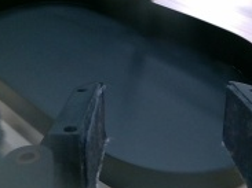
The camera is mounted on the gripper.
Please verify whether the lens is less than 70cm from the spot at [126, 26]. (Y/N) Y
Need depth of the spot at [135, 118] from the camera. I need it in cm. 20.6cm
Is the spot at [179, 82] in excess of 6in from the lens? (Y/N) Y
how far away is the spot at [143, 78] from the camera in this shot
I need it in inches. 9.4in
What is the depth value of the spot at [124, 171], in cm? 15.3cm
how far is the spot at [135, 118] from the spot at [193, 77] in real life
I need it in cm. 6.5cm
